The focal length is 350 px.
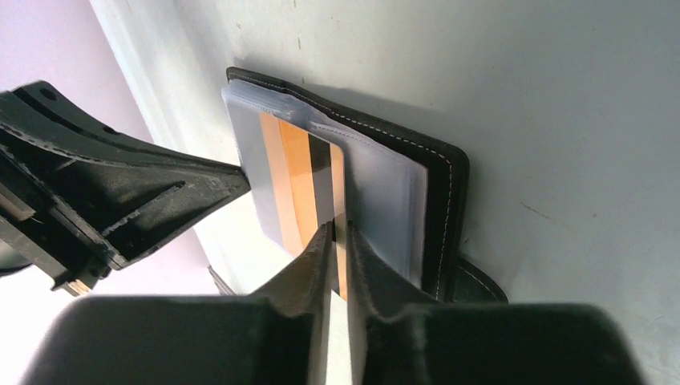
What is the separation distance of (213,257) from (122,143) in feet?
1.65

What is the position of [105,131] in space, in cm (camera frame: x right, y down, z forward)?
(-13.2, -3.4, 19.0)

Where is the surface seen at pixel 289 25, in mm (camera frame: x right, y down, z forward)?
(-22, -68, 139)

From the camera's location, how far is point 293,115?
5.58 inches

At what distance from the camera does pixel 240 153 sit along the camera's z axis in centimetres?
19.5

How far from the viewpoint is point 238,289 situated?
56.4 centimetres

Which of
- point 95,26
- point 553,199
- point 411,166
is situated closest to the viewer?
point 553,199

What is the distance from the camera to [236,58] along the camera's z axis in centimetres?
19.5

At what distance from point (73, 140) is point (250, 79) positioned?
3.66 inches

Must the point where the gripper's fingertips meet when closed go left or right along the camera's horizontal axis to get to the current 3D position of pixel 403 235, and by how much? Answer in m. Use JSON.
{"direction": "right", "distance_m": 0.023}

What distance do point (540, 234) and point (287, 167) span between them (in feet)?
0.35

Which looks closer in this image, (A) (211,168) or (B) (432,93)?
(B) (432,93)

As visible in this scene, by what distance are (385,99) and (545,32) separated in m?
0.05

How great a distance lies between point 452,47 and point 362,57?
35 mm

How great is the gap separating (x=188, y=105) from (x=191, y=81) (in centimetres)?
4.7

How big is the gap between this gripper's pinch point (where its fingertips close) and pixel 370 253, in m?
0.04

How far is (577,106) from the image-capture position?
0.07 m

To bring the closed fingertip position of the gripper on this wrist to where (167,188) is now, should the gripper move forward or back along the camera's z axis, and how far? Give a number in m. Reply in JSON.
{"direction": "forward", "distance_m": 0.043}

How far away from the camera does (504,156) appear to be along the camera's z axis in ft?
0.28

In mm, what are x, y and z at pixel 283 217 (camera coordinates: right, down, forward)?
(-32, 14, 187)

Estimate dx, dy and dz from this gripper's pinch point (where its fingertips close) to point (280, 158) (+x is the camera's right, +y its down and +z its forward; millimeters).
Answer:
(-28, -33, 12)

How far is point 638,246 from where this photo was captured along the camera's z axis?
7.1cm

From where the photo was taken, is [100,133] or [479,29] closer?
[479,29]

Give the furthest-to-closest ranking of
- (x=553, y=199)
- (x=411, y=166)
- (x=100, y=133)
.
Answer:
1. (x=100, y=133)
2. (x=411, y=166)
3. (x=553, y=199)

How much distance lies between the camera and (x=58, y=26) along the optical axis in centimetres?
60.9

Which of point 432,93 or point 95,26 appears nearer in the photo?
point 432,93

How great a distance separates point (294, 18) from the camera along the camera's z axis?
13.5 centimetres
